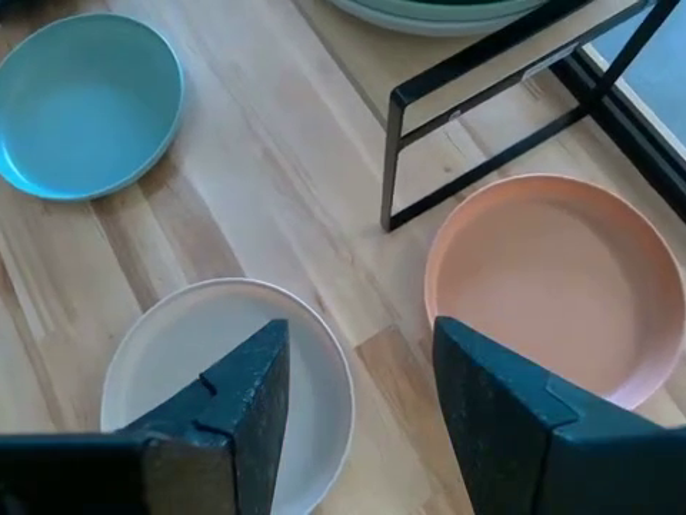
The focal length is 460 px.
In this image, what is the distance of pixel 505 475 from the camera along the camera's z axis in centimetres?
7.4

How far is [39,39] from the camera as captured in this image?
42.1 centimetres

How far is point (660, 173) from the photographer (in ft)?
1.241

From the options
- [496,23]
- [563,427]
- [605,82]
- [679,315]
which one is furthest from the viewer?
[605,82]

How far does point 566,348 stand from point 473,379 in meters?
0.312

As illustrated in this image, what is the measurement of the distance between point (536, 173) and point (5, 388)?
1.534ft

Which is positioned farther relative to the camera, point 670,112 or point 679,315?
point 670,112

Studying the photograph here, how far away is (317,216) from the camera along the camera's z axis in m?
0.388

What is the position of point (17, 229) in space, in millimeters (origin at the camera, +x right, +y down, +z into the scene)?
(-285, -24, 389)

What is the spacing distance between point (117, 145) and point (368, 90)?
0.267 meters

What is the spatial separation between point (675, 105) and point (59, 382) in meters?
1.631

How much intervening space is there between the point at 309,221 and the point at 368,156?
0.076m

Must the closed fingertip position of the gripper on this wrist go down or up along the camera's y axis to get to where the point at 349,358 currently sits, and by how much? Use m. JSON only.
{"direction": "down", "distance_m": 0.059}

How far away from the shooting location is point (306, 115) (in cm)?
41.2

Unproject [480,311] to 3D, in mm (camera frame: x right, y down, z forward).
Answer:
(106, 42, 365)

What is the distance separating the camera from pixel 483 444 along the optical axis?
81 mm

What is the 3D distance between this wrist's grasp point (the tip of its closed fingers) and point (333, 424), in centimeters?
25.3

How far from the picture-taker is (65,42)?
42.7cm

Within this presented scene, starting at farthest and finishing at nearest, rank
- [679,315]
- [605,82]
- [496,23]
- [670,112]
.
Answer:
[670,112] → [605,82] → [679,315] → [496,23]

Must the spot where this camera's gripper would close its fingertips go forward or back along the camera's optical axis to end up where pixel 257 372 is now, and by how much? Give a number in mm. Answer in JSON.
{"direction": "back", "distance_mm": 34}

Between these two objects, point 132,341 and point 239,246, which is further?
point 239,246

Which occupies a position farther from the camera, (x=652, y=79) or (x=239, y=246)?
(x=652, y=79)

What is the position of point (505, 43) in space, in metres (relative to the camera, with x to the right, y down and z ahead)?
(0.074, -0.098, 0.216)

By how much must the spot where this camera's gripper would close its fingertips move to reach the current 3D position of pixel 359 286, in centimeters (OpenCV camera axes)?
(0.8, 0.5, 26.2)

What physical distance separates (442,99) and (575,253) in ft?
0.706

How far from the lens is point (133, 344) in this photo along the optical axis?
0.350 meters

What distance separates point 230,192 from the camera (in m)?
0.394
